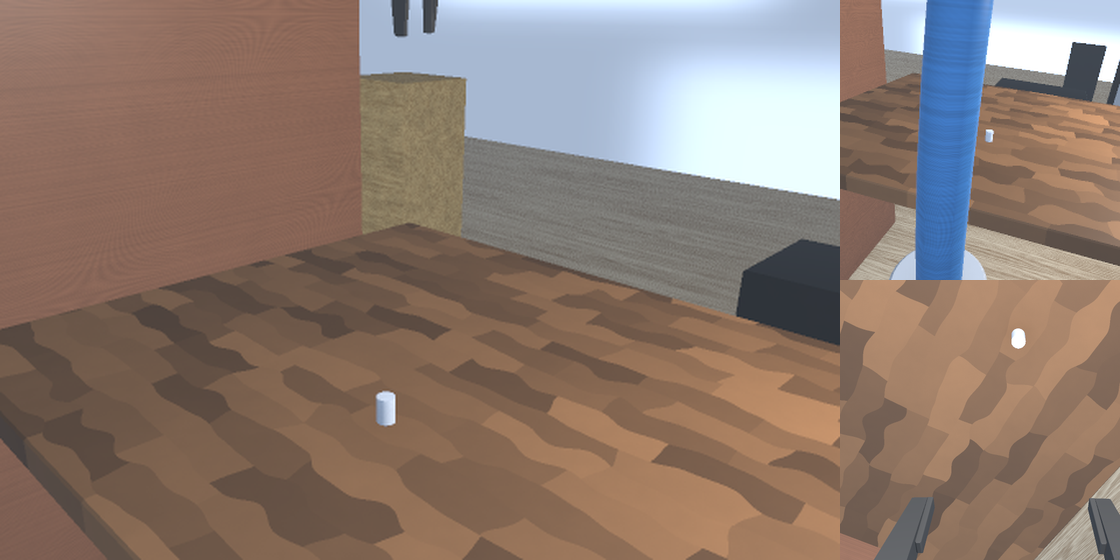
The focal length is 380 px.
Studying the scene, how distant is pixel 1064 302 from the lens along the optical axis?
393 mm

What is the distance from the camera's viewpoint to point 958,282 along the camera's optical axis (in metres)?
0.39

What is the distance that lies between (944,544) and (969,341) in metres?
0.32

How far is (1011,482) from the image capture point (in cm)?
51.7

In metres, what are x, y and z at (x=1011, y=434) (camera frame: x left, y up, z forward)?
(-0.039, -0.019, 0.479)

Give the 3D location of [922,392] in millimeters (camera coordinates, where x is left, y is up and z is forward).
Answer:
(67, 33, 458)

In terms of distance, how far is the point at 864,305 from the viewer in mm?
412

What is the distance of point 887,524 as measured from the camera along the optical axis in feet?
1.87

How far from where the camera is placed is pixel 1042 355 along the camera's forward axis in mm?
424

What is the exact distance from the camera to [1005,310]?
0.40 m

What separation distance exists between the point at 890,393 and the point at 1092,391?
237 mm

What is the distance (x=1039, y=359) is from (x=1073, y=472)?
0.547 ft

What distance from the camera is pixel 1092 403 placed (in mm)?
449

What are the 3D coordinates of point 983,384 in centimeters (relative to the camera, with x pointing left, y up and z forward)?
(-0.4, 4.1, 44.7)

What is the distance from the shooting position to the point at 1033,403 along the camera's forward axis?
45.4 centimetres
